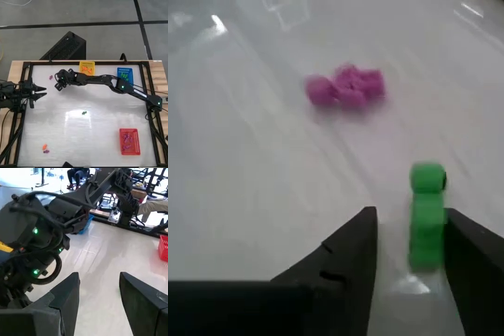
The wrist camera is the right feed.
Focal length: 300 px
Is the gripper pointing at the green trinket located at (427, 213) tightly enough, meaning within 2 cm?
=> Yes.
